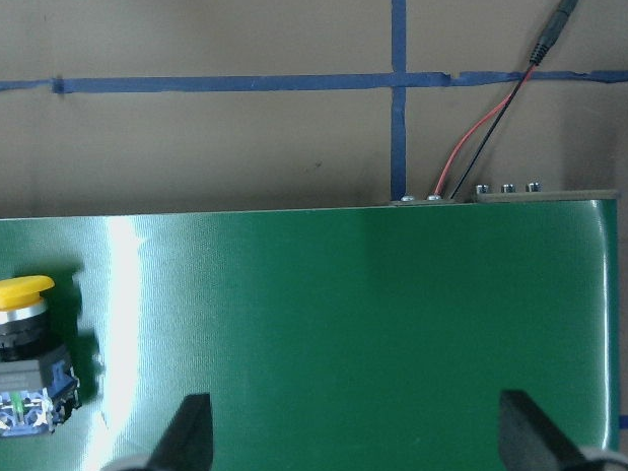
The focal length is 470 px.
camera-to-surface at 489,318 distance: 26.0 cm
estimated depth of the surface at 169,203: 33.0 cm
which nearer the yellow button at 18,338 vs the surface at 599,21: the yellow button at 18,338
the surface at 582,133 depth (from camera): 32.2 cm
the surface at 542,79 z-depth: 32.1 cm
closer to camera (the surface at 212,321 vs the surface at 69,8): the surface at 212,321
spatial distance the yellow button at 18,338 to the surface at 169,203: 12.5 cm
